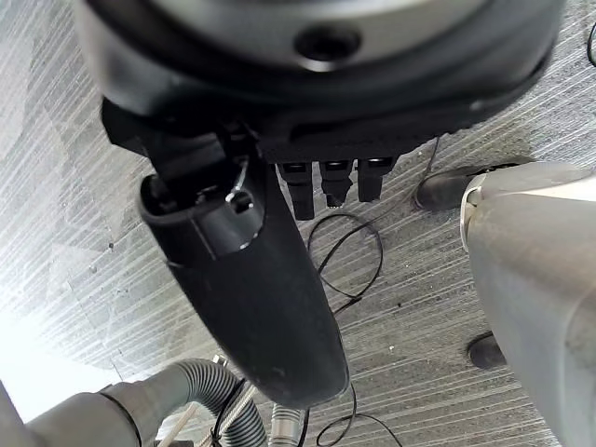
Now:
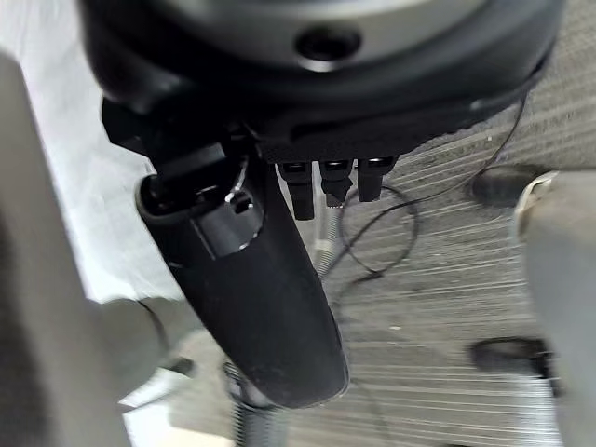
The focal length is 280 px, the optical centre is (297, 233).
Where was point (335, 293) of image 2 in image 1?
hidden
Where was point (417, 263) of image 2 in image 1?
[391, 278]
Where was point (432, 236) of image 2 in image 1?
[397, 249]
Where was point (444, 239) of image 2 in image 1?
[408, 250]
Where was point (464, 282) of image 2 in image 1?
[439, 286]
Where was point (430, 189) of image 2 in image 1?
[382, 207]
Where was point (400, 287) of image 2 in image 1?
[384, 305]
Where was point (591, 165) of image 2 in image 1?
[512, 154]
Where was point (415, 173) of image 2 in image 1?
hidden
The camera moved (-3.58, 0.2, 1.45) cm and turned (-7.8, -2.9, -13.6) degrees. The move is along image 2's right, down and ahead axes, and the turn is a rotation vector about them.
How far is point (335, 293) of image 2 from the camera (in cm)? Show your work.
Same point in image 1: hidden, so can't triangulate
Estimated depth ≈ 67.9 cm
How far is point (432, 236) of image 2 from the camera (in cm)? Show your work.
Same point in image 1: (397, 249)
Lens distortion: small
With the camera's turn undone = (397, 249) rotated by (7.8, 2.9, 13.6) degrees = (411, 236)
Parallax in x = 411 - 432 = -21 px
Pixels from centre = 411 - 297 = 114 px
Depth = (focal length * move right - pixels from centre * move ahead) / parallax = (280 * (-3.58) - 114 * 1.45) / (-21) = (-1002.4 - 165.3) / (-21) = -1167.7 / (-21) = 55.6 cm
